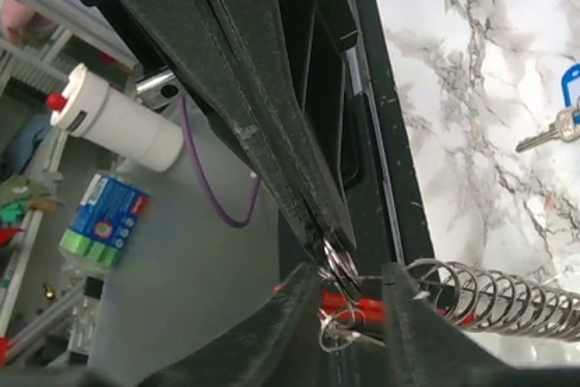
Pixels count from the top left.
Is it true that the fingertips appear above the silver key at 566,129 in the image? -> no
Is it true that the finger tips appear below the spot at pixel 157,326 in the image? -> no
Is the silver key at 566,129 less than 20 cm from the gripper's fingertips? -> no
